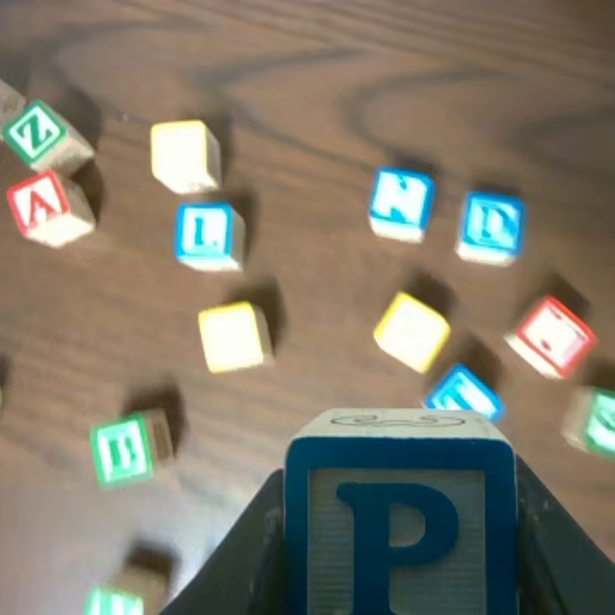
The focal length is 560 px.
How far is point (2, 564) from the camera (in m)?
0.316
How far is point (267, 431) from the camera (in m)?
0.322
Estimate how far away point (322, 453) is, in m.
0.077
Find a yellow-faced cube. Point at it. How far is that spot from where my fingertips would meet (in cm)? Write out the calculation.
Where the fingertips would meet: pixel (378, 508), depth ≈ 9.5 cm
Yellow-faced cube: pixel (414, 330), depth ≈ 29.6 cm
Forward = object depth - fingertip depth = 29.6 - 9.5 = 20.1 cm
Right of the fingertips ≈ 1.8 cm
Down from the fingertips ≈ -2.1 cm
Distance = sqrt(forward^2 + right^2 + down^2) = sqrt(20.1^2 + 1.8^2 + (-2.1)^2) = 20.3 cm
